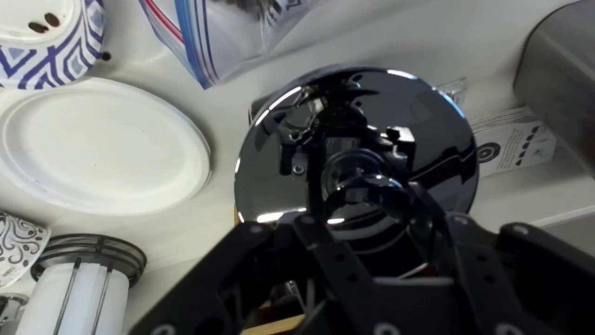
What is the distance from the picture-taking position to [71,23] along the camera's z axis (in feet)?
0.926

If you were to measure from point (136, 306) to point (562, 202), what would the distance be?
0.698 m

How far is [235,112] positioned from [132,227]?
10.86 inches

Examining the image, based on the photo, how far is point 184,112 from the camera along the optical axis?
0.375 m

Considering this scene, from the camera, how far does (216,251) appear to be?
106mm

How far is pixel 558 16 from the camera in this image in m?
0.341

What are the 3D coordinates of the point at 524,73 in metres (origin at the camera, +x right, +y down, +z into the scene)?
(0.254, -0.108, 0.386)

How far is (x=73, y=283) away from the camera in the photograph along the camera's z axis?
0.475 m

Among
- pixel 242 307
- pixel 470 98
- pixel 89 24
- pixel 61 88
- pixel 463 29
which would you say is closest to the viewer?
pixel 242 307

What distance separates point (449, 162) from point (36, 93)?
0.353m

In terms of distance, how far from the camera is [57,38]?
290 mm

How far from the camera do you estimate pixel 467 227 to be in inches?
4.77

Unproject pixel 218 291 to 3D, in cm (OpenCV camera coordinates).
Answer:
(-2.1, 3.2, 8.9)

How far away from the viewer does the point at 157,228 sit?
1.756ft

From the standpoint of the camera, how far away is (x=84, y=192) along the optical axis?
43.8cm

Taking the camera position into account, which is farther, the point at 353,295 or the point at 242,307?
the point at 242,307

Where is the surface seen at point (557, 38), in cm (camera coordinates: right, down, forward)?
(25.3, -12.9, 33.6)

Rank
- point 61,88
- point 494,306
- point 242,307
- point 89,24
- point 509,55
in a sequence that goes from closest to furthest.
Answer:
point 494,306 → point 242,307 → point 89,24 → point 61,88 → point 509,55

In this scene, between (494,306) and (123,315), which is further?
(123,315)

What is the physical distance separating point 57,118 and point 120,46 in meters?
0.116

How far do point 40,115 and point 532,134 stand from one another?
60.6 cm

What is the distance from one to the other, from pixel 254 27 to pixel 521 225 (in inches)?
7.66

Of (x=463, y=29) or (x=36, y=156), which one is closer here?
(x=463, y=29)
